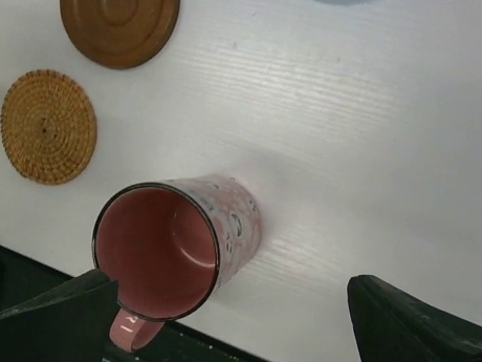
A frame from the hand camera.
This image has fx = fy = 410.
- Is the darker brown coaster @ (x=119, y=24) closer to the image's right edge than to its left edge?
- no
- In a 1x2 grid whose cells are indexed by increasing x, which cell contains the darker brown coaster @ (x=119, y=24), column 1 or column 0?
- column 0
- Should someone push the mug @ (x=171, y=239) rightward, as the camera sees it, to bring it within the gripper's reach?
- yes
